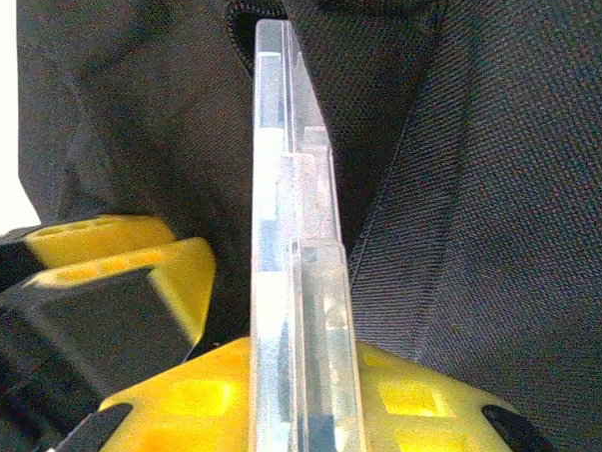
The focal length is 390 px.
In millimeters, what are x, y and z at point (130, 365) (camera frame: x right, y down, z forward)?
(-57, 47, 131)

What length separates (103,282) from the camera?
12.5 centimetres

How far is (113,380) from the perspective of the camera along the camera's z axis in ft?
0.419

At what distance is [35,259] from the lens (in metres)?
0.162

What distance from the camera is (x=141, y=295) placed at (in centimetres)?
13.1

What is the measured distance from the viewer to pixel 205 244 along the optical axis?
173 millimetres

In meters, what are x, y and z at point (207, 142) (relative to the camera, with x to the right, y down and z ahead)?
(-0.038, -0.033, 0.156)

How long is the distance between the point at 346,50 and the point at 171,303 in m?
0.100

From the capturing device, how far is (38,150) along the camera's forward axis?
0.864 ft

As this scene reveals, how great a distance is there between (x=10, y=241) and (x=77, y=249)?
0.024 meters

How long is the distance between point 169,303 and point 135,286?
0.045ft

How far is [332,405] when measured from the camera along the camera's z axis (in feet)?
0.205

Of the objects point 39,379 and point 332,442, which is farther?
point 39,379

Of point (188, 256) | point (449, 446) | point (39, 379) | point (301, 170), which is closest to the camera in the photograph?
point (449, 446)

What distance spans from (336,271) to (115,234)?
14.2cm

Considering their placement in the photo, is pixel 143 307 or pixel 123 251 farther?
pixel 123 251

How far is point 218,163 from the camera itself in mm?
158
